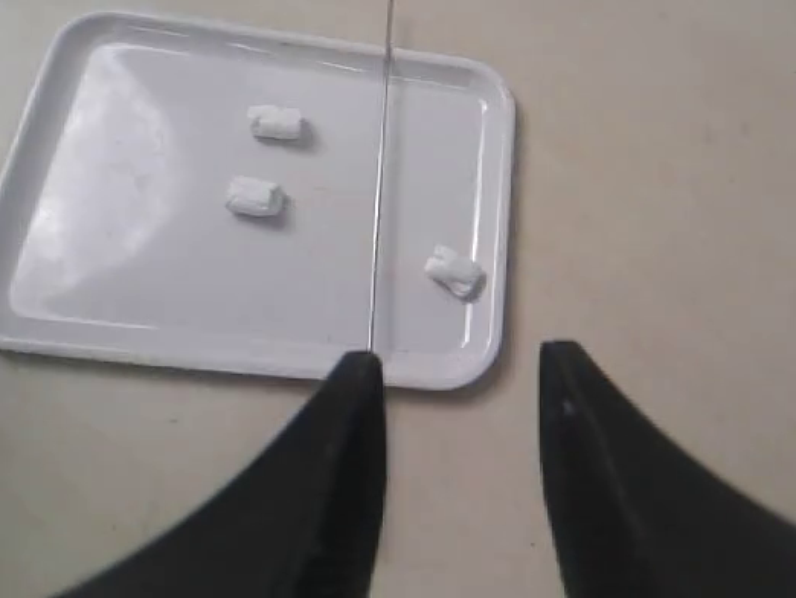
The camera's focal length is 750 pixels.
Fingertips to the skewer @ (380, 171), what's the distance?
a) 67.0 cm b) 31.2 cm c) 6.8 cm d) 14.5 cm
b) 31.2 cm
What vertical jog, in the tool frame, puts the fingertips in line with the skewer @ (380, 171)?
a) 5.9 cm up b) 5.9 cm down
b) 5.9 cm down
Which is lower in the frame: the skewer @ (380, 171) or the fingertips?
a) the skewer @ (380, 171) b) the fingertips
b) the fingertips
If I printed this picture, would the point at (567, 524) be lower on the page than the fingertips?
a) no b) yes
b) yes
